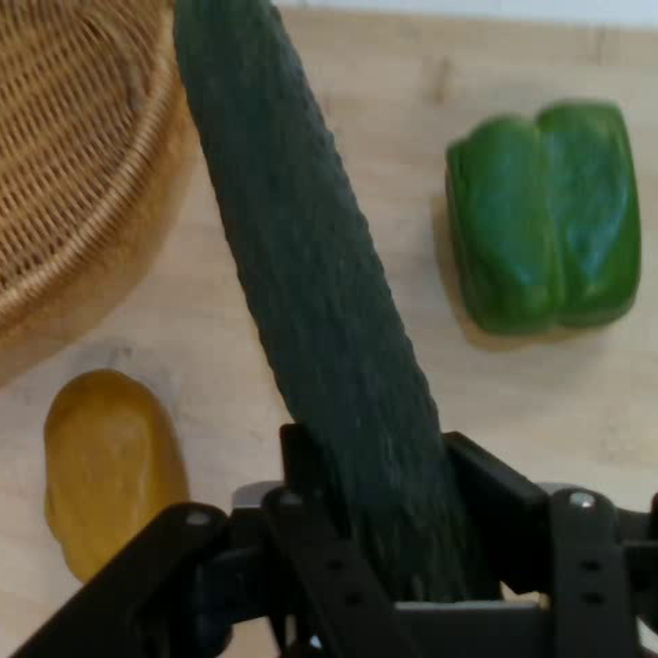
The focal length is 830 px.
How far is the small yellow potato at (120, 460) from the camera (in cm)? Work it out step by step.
Physical size ≈ 6.0 cm
Edge pixels: (45, 496), (175, 435)
Apparent size = √((175 - 45)² + (496 - 435)²) = 144 px
Distance from the camera = focal length × physical size / apparent size = 830 × 6.0 / 144 = 34.6 cm
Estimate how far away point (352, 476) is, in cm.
16.1
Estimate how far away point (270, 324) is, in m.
0.178
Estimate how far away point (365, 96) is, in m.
0.387
